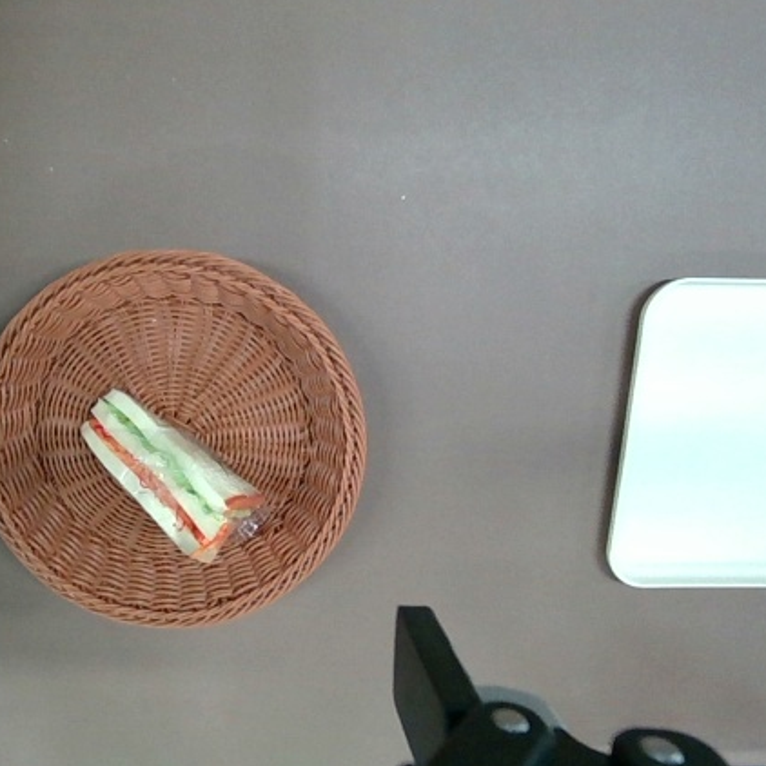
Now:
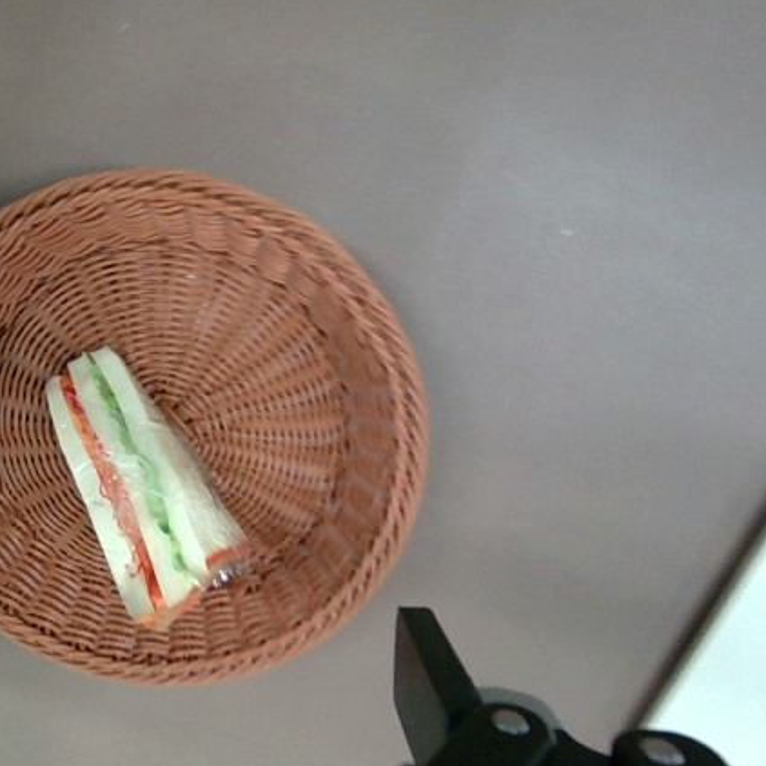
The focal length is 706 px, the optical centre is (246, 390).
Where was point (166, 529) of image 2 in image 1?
[192, 491]
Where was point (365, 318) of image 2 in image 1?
[279, 306]
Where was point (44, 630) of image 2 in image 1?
[138, 606]
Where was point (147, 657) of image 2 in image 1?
[219, 602]
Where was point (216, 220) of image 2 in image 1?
[156, 277]
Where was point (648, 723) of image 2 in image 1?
[612, 531]
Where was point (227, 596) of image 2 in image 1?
[262, 540]
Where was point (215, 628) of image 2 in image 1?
[259, 565]
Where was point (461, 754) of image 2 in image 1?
on the gripper
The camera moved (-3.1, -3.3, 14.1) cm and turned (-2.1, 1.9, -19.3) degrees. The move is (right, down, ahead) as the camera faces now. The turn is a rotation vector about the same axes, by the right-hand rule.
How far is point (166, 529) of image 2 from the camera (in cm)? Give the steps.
In image 1: (192, 491)
Lens distortion: small
Without the rotation = (192, 491) rotated by (2.1, -1.9, 19.3) degrees = (143, 438)
Shift in y = 438 − 529 = -91 px
Pixels from centre = 438 − 390 = 48 px
Depth = (focal length × move down − pixels from centre × move ahead) / shift = (706 × (-3.3) − 48 × 14.1) / (-91) = (-2329.8 − 676.8) / (-91) = -3006.6 / (-91) = 33.0 cm
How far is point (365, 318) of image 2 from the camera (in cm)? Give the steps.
In image 1: (279, 306)
Lens distortion: small
Without the rotation = (279, 306) rotated by (2.1, -1.9, 19.3) degrees = (286, 292)
Shift in x = 286 − 365 = -79 px
Pixels from centre = 286 − 246 = 40 px
Depth = (focal length × move right − pixels from centre × move ahead) / shift = (706 × (-3.1) − 40 × 14.1) / (-79) = (-2188.6 − 564) / (-79) = -2752.6 / (-79) = 34.8 cm
